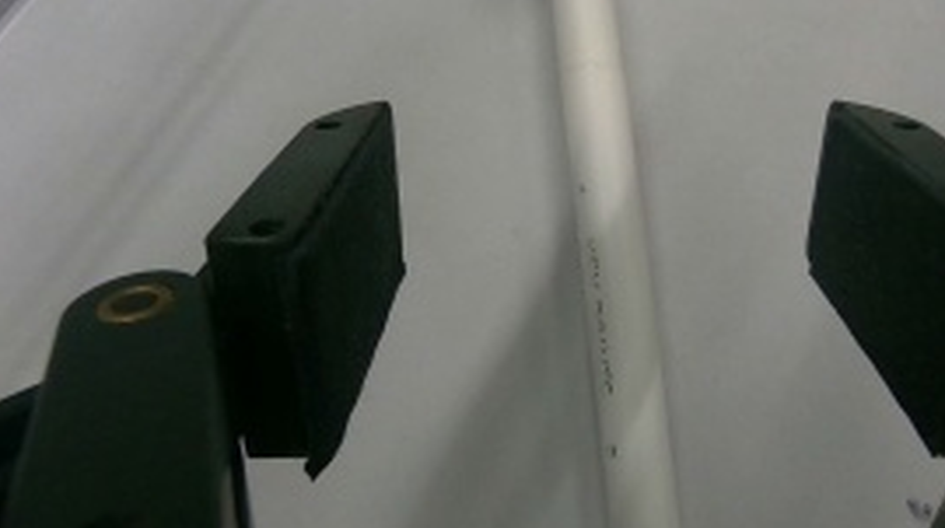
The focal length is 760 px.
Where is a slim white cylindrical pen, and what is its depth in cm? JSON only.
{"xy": [614, 298], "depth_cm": 13.7}
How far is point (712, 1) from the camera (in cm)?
16.3
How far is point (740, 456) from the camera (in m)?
0.14
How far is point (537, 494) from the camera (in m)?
0.14
